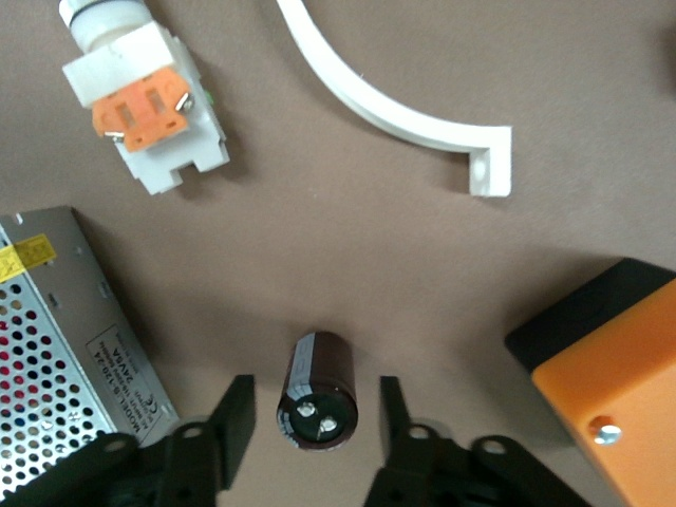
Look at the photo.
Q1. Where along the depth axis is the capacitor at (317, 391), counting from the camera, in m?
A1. 0.143 metres

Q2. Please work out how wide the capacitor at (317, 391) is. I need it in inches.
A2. 1.1 inches

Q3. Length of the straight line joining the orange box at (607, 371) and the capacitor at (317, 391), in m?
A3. 0.101 metres

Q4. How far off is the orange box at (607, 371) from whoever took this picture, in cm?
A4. 14.0 centimetres

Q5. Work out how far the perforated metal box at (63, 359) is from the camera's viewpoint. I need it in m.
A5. 0.149 metres

